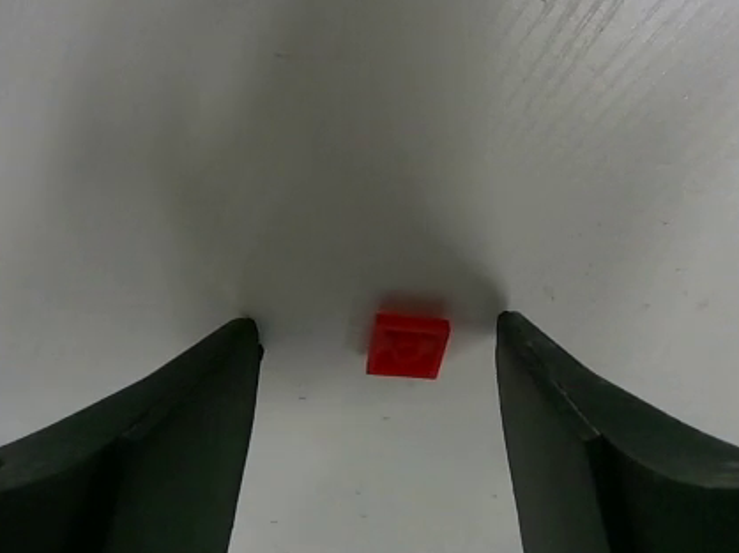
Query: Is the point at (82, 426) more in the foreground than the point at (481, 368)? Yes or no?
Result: Yes
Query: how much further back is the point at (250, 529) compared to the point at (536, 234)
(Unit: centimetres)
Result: Looks like 7.2 centimetres.
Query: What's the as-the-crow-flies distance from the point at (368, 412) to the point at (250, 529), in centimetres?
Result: My estimate is 6.3 centimetres.
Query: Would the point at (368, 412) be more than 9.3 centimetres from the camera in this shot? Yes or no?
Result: Yes
